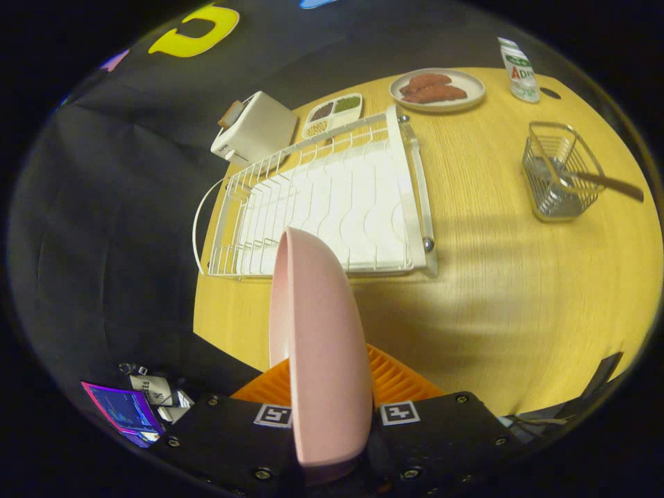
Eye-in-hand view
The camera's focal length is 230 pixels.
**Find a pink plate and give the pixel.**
(x=319, y=346)

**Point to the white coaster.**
not in this picture

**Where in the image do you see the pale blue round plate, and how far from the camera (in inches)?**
can't see any pale blue round plate

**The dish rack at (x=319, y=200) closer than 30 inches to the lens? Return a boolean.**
true

